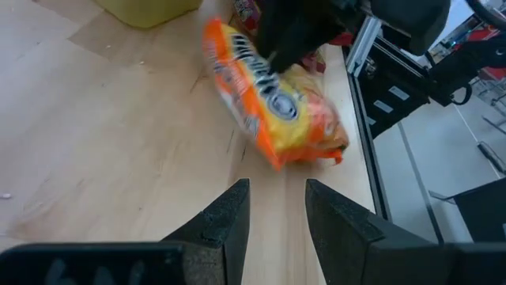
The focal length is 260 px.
Carrying the yellow bin at pixel (143, 13) to the packet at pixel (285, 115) means a horizontal move to the right in the frame.
Vertical direction in the photo, the yellow bin at pixel (143, 13) to the packet: down.
